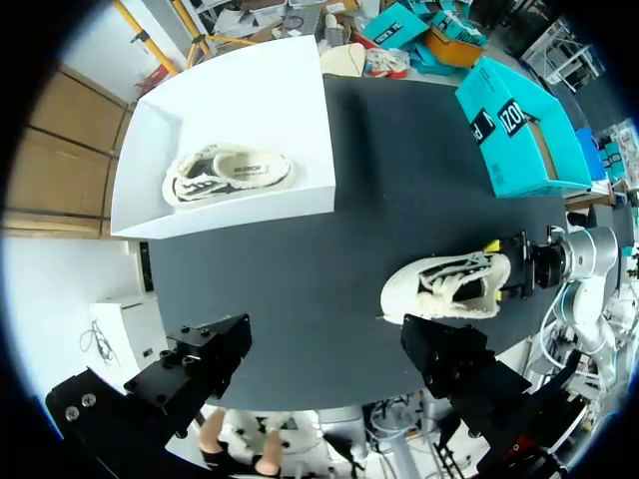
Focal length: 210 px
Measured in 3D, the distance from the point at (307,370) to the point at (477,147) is 589 mm.
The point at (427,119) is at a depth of 349 mm.
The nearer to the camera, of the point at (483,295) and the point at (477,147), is the point at (483,295).
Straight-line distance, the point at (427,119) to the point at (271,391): 647 mm.
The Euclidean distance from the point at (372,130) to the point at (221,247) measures 355 mm.
